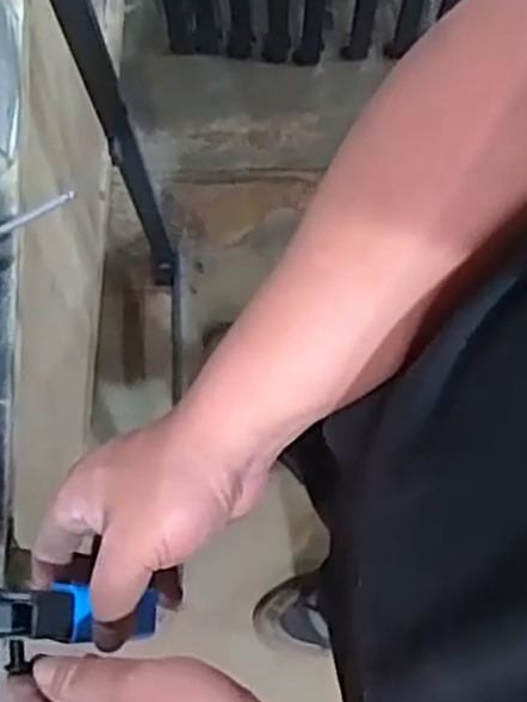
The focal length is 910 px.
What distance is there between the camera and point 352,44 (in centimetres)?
156.6

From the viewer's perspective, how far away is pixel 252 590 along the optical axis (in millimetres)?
1296

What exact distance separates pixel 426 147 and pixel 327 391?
4.50 inches

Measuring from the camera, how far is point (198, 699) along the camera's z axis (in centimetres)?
37.1

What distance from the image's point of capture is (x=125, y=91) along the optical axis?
147.3cm

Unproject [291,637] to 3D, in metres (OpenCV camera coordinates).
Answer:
(0.038, 0.401, 1.262)

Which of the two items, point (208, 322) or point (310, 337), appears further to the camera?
point (208, 322)

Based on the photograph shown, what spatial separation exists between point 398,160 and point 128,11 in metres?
1.365

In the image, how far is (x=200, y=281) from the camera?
56.57 inches

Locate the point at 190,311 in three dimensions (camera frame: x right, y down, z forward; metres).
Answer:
(-0.114, -0.060, 1.388)

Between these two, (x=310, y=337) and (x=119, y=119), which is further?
(x=119, y=119)

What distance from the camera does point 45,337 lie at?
40.79 inches

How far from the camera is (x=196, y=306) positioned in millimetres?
1388

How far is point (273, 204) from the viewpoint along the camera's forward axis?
146.9 centimetres

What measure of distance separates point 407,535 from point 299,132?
4.096 feet

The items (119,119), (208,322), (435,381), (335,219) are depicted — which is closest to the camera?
(435,381)

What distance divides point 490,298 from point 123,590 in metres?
0.214

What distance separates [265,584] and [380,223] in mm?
1004

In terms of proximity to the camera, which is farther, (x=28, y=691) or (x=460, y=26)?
(x=28, y=691)

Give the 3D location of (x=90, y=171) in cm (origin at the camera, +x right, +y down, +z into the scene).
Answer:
(-23.6, -24.2, 121.8)

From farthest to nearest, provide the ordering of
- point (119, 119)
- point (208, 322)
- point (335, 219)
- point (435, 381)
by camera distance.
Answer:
point (208, 322)
point (119, 119)
point (335, 219)
point (435, 381)

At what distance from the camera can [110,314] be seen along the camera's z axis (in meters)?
1.419
